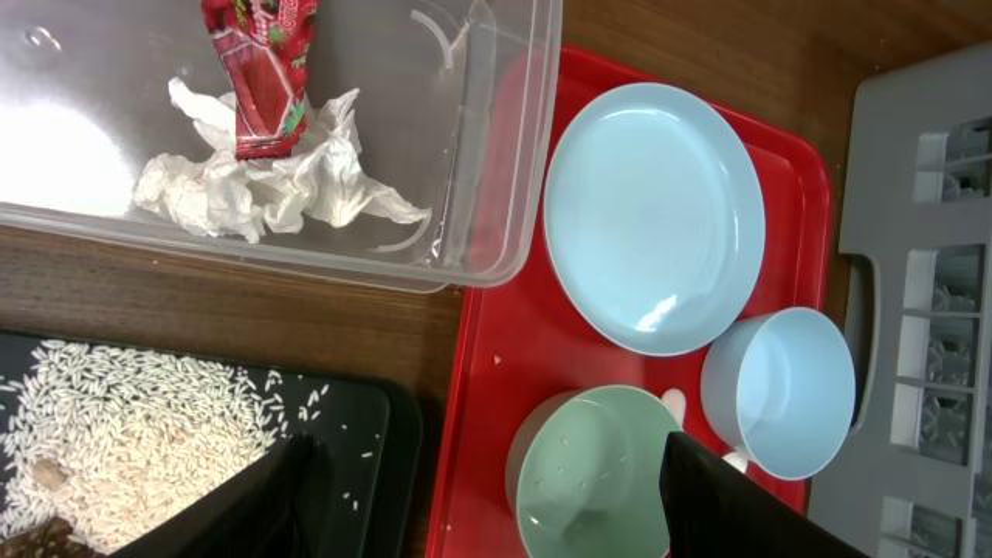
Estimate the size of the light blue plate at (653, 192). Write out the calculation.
Physical span ≈ 18.4 cm
Edges: (654, 84), (654, 354)
Span in the image = 354 - 84 = 270 px
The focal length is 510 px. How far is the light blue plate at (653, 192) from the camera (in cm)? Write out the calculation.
Depth = focal length × physical span / span in the image = 510 × 18.4 / 270 = 34.8 cm
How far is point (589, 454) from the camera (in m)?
0.33
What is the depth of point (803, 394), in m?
0.39
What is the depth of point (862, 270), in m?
0.42
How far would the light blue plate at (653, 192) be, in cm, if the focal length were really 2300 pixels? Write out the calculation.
Depth = focal length × physical span / span in the image = 2300 × 18.4 / 270 = 156.7 cm
